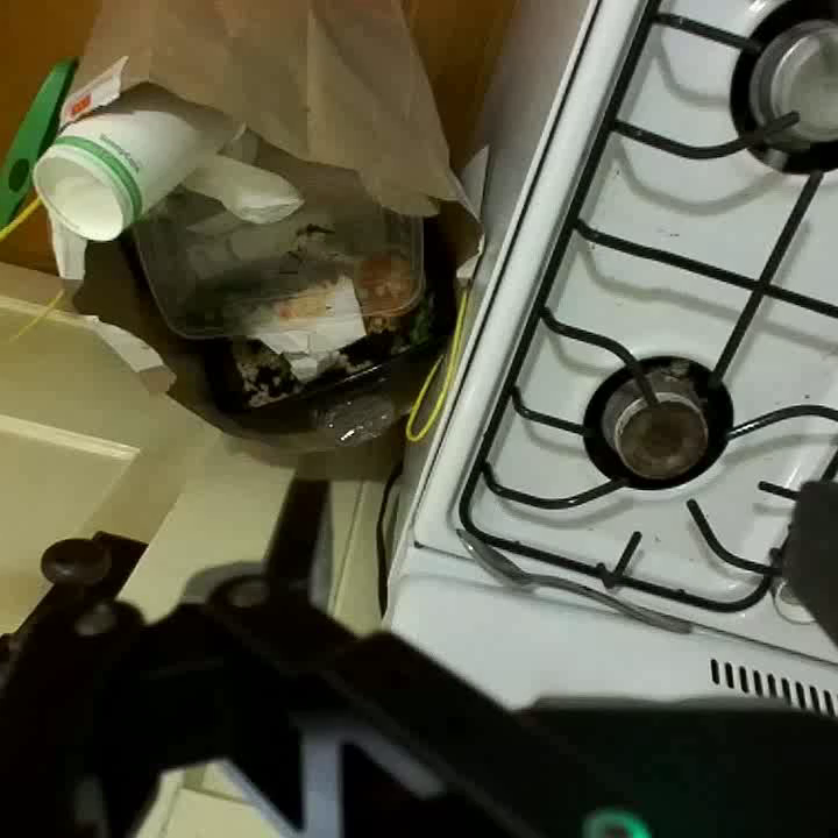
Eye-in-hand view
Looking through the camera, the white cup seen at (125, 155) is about 52.5 cm away.
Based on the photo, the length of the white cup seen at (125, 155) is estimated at 11.6 cm.
